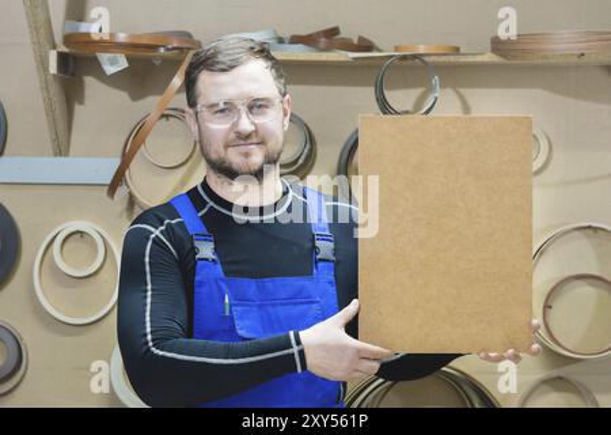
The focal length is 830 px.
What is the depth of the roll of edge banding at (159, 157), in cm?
294.5
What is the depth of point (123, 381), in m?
2.914
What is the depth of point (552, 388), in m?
3.010
